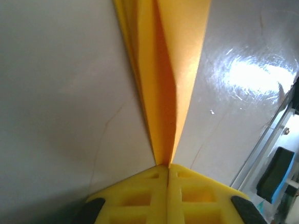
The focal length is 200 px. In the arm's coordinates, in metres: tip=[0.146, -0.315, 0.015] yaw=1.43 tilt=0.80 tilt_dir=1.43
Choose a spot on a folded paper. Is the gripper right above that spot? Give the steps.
Folded paper: at (169, 71)
Where the gripper would land: (165, 173)
Error right in the picture: about -0.003 m
Error up in the picture: about 0.053 m
Picture right, in the arm's axes = (cos(yaw), sin(yaw)) = (cos(1.43), sin(1.43)) = (0.140, 0.990)
Picture up, in the arm's axes = (-sin(yaw), cos(yaw)) = (-0.990, 0.140)
Move = error right * picture right + error up * picture up = -0.003 * (0.140, 0.990) + 0.053 * (-0.990, 0.140) = (-0.053, 0.004) m
Target = tip + move = (0.146, -0.315) + (-0.053, 0.004) = (0.093, -0.311) m
Distance to move = sqrt((-0.053)^2 + 0.004^2) = 0.053 m
Lined up (within 0.02 m)? 0.053 >= 0.02, so no
